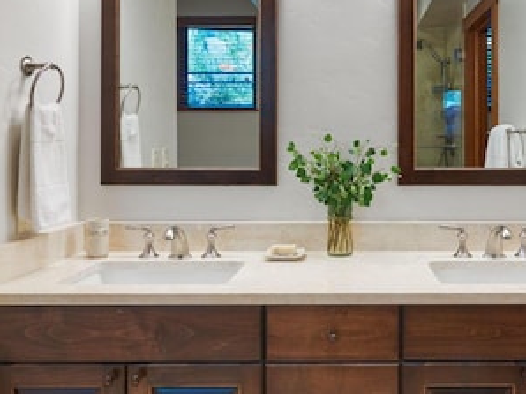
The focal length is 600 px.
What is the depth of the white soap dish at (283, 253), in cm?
195.8
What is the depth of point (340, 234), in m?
2.027
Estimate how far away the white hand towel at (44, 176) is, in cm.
170.5
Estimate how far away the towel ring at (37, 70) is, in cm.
175.8
